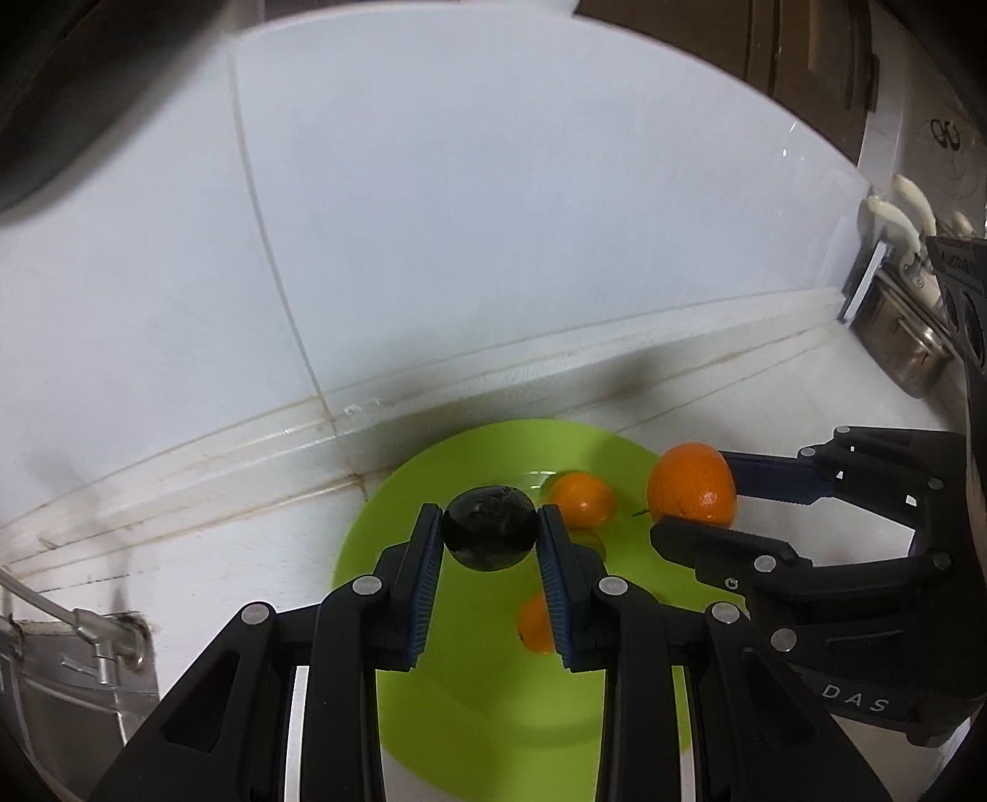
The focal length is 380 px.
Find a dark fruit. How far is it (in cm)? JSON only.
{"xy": [488, 524], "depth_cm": 10.3}
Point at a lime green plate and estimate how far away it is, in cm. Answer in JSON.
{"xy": [488, 719], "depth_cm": 13.6}
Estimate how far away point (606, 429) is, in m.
0.259
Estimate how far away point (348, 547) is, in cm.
17.8
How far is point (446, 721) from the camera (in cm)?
13.2
